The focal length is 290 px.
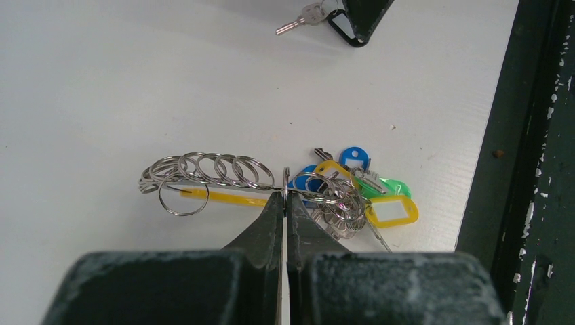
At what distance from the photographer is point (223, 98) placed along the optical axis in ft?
0.884

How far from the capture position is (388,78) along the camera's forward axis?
10.09 inches

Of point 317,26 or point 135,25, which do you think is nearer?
point 317,26

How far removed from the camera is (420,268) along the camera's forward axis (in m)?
0.033

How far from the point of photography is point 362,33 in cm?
23.9

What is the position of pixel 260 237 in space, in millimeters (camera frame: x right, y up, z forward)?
(-9, -22, 87)

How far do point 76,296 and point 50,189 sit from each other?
0.992ft

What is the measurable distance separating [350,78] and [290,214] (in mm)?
187

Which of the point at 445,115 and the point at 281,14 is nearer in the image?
the point at 445,115

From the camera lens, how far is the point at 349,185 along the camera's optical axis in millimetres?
206

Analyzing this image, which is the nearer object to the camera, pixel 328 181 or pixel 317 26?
pixel 328 181

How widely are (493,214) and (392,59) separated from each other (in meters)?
0.154

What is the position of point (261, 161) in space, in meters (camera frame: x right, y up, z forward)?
(-0.024, 0.003, 0.248)

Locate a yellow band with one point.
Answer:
(224, 198)

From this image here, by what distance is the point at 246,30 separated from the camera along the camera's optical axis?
28.9 cm

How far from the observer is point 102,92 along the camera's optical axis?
0.942 ft

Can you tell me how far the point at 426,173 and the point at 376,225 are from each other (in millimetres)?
61

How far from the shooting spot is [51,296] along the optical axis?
0.767 feet
